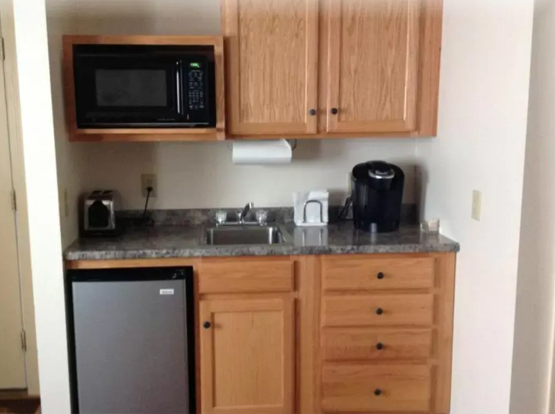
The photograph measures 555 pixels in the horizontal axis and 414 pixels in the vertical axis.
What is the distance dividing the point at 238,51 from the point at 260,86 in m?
0.17

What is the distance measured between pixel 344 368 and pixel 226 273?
0.62m

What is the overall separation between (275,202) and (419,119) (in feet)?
2.48

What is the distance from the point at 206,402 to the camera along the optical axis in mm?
2047

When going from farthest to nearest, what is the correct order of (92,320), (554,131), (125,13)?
(125,13), (92,320), (554,131)

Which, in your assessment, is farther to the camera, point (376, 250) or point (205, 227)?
point (205, 227)

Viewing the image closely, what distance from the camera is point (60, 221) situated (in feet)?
6.28

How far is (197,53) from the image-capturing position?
2031mm

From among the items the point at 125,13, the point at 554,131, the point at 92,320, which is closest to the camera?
the point at 554,131

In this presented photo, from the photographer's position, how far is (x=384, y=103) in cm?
224

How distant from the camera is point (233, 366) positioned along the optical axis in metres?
2.05

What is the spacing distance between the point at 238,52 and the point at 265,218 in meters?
0.78

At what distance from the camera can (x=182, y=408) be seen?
6.60 feet

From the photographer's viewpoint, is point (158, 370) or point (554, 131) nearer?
point (554, 131)

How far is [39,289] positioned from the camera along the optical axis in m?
1.90

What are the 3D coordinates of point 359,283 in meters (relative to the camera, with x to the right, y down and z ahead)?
(0.32, 0.30, 2.05)

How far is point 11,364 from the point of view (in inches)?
95.7

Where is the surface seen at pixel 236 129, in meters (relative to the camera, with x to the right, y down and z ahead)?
(-0.18, -0.33, 2.19)

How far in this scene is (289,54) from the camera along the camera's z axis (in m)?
2.16

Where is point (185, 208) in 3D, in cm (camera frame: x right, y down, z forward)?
(-44, 1, 247)

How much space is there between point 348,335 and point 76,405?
110 cm

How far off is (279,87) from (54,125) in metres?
0.90

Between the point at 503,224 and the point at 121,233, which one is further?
the point at 121,233
